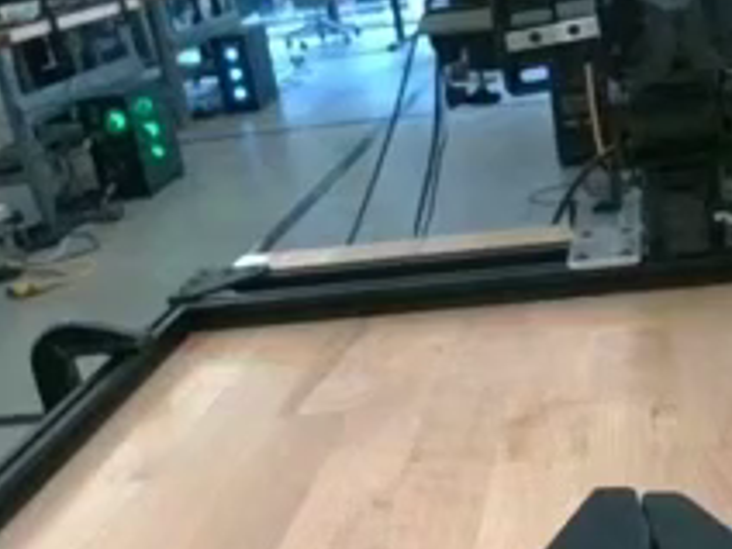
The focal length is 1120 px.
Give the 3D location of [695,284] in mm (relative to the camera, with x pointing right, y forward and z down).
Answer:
(227, 747, 7)

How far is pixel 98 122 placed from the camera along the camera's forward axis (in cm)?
513.2

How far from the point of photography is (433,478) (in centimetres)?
56.2

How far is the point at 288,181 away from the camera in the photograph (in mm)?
4925

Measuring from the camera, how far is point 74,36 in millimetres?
5195

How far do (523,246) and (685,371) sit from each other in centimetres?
25.1

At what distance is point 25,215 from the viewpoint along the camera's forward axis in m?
5.00

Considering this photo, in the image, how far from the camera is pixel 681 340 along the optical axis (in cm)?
66.8

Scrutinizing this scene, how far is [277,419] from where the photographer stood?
0.67 m

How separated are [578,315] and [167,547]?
0.32 m

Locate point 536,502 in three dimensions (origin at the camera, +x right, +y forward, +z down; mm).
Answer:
(82, 519, 108)

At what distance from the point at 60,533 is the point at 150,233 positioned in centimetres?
408.4

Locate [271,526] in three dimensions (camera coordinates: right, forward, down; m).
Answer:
(-0.044, 0.550, 0.123)

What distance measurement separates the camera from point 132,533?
57.0cm

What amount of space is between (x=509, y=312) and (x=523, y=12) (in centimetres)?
23.3

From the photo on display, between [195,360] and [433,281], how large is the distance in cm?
17.4

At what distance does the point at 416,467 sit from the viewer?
57.8 centimetres
